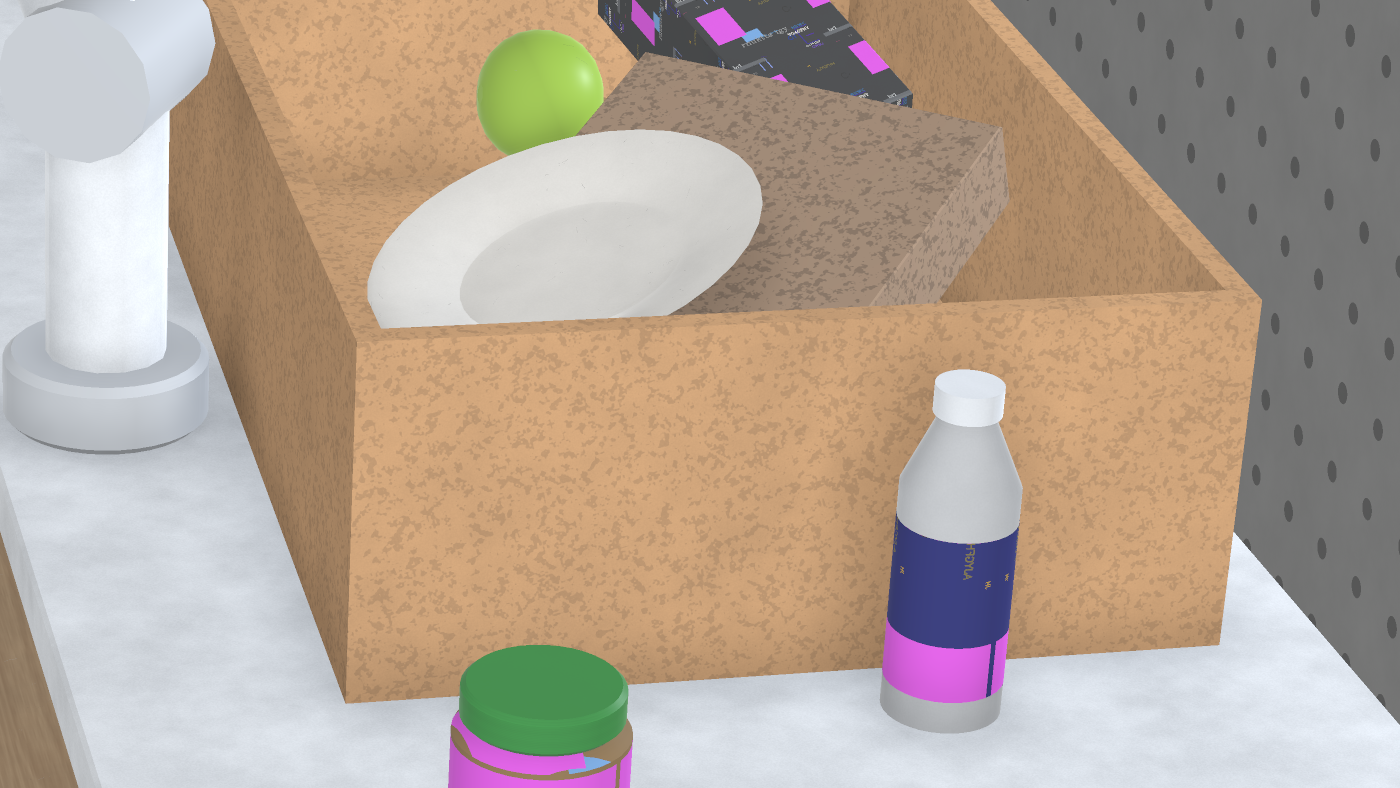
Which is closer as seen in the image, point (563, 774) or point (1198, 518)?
point (563, 774)

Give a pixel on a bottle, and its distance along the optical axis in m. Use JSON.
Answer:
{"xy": [953, 564], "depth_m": 1.861}

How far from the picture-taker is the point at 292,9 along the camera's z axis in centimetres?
237.6

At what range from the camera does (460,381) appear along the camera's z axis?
1.83 meters

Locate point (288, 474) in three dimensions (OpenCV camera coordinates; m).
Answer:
(-0.188, 0.037, 2.005)

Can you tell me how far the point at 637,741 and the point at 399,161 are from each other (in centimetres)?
63.8

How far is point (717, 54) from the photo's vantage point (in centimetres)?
217.3

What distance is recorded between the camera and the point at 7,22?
2628 millimetres

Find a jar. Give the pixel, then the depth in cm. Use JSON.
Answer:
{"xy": [541, 722], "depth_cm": 156.8}

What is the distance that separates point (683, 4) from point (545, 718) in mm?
701

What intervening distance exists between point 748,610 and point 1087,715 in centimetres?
15.5

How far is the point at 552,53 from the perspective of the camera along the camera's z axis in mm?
2295

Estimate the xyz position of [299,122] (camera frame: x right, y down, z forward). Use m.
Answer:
(-0.219, -0.149, 2.405)

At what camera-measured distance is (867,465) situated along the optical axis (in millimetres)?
1901

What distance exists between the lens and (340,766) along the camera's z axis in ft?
6.03

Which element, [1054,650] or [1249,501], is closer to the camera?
[1054,650]

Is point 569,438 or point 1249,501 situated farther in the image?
point 1249,501

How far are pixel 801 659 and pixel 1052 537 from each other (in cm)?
12.3

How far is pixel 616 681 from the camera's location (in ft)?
5.24
